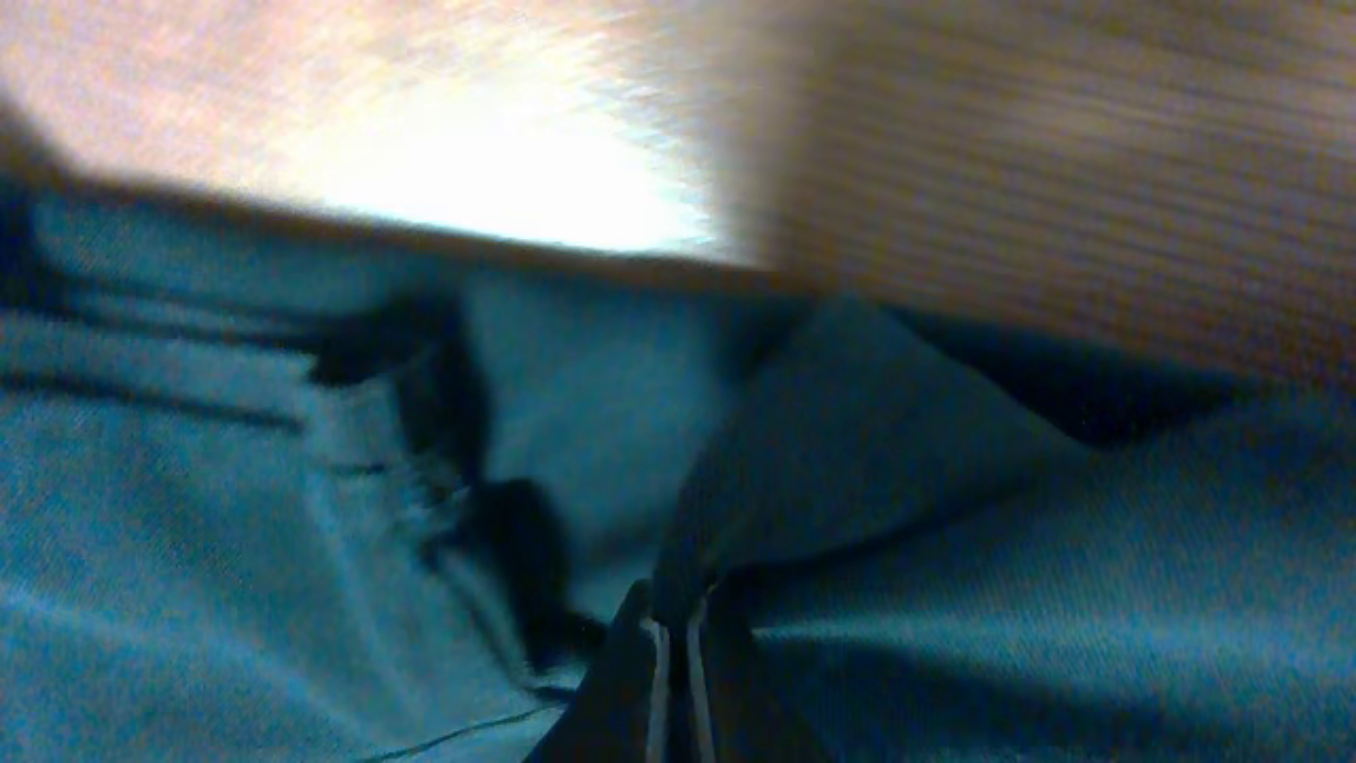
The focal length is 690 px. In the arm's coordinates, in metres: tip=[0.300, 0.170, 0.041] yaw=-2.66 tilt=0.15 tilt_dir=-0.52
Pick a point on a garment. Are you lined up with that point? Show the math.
Garment: at (181, 575)
Where the gripper would land: (687, 505)
Gap right in the picture ≈ -0.095 m
Gap up in the picture ≈ -0.013 m
Picture right, in the arm's axes = (cos(yaw), sin(yaw)) = (cos(-2.66), sin(-2.66)) = (-0.886, -0.463)
Picture up, in the arm's axes = (-sin(yaw), cos(yaw)) = (0.463, -0.886)
Move = gap right * picture right + gap up * picture up = -0.095 * (-0.886, -0.463) + (-0.013) * (0.463, -0.886) = (0.078, 0.056) m
New position = tip + move = (0.300, 0.170) + (0.078, 0.056) = (0.378, 0.226) m
Length of the move = sqrt(0.078^2 + 0.056^2) = 0.096 m
Lined up (within 0.02 m)? 0.096 >= 0.02, so no
